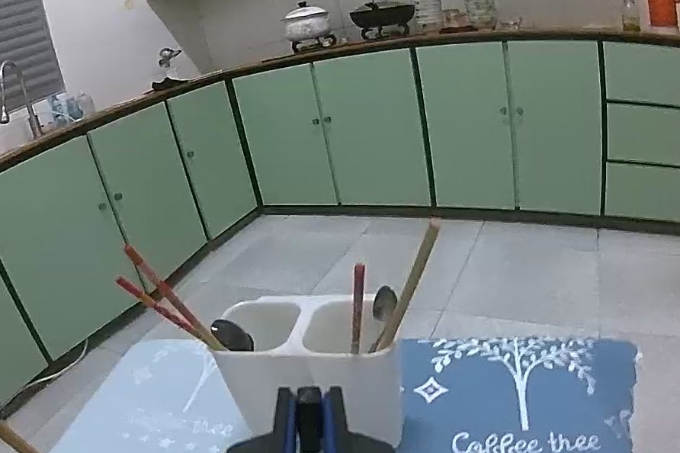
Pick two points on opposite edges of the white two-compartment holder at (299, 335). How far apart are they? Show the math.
Real span ≈ 14.1 cm
Edges: (221, 372), (399, 370)
Span in pixels = √((399 − 221)² + (372 − 370)²) = 178 px
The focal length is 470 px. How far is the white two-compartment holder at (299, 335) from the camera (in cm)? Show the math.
Distance from the camera = focal length × real span ÷ span in pixels = 470 × 14.1 ÷ 178 = 37.2 cm
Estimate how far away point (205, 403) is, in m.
0.491
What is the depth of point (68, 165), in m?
1.450
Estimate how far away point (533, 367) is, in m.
0.430
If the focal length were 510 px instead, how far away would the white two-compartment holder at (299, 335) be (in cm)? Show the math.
Distance from the camera = focal length × real span ÷ span in pixels = 510 × 14.1 ÷ 178 = 40.4 cm
